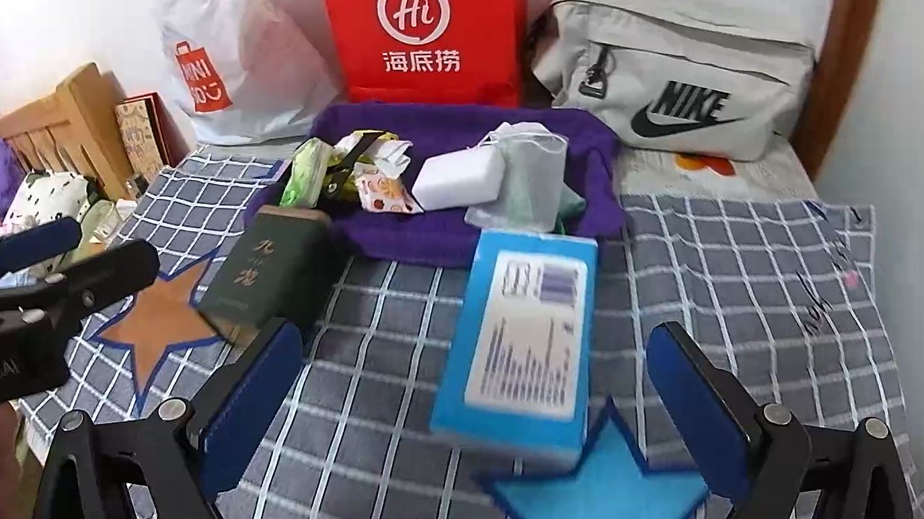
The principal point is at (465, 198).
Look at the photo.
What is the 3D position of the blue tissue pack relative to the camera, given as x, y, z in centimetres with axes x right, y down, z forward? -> (2.2, 10.7, 22.5)
